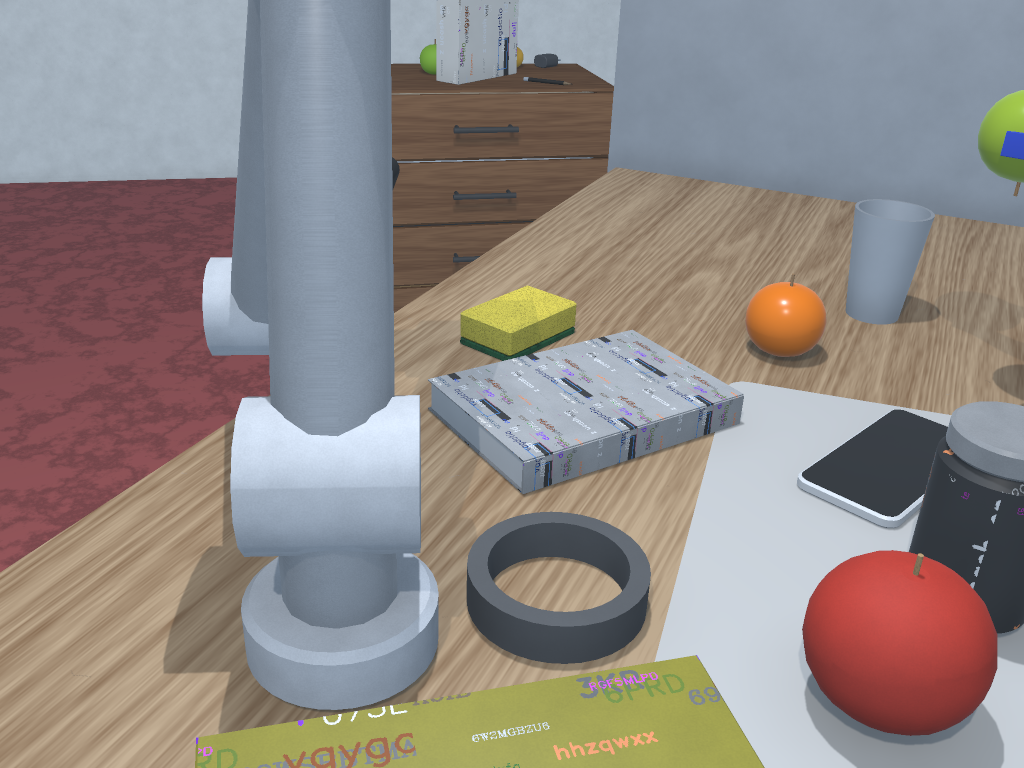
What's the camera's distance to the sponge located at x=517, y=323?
approximately 31.0 in

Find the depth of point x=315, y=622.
approximately 17.8 in

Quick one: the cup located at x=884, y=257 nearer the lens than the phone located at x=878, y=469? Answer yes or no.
no

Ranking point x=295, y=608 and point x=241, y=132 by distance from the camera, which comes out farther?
point x=241, y=132

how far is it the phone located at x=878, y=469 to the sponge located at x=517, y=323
approximately 11.7 in

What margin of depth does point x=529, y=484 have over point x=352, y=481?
approximately 8.1 in

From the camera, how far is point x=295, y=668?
approximately 17.3 in

